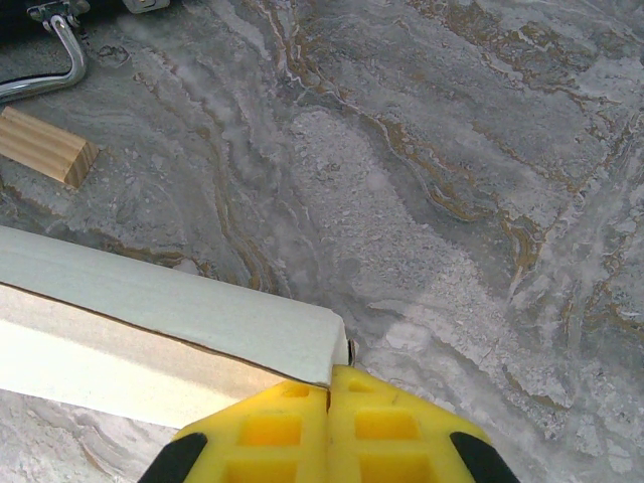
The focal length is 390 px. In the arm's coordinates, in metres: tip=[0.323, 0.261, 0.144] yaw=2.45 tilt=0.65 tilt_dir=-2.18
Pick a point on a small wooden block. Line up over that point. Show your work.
Small wooden block: pixel (34, 143)
Going straight down, the gripper lands at: (341, 353)
Offset right in the picture ≈ -0.183 m
Offset up in the picture ≈ 0.127 m
Picture right, in the arm's axes = (cos(yaw), sin(yaw)) = (cos(2.45), sin(2.45)) = (-0.770, 0.638)
Picture up, in the arm's axes = (-sin(yaw), cos(yaw)) = (-0.638, -0.770)
Move = offset right × picture right + offset up × picture up = -0.183 × (-0.770, 0.638) + 0.127 × (-0.638, -0.770) = (0.060, -0.215) m
Target = tip + move = (0.323, 0.261) + (0.060, -0.215) = (0.383, 0.046) m
Distance to move = √(0.060² + (-0.215)²) = 0.223 m
Lined up before the move (within 0.02 m)? 0.223 ≥ 0.02, so no
